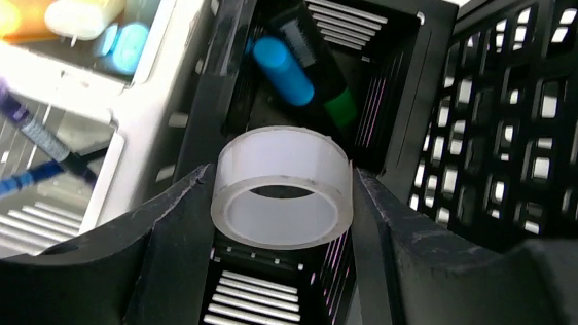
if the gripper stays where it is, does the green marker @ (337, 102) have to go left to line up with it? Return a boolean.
true

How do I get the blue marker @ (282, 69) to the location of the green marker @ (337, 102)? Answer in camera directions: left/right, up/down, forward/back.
right by 3.1 cm / down by 1.3 cm / forward by 4.4 cm

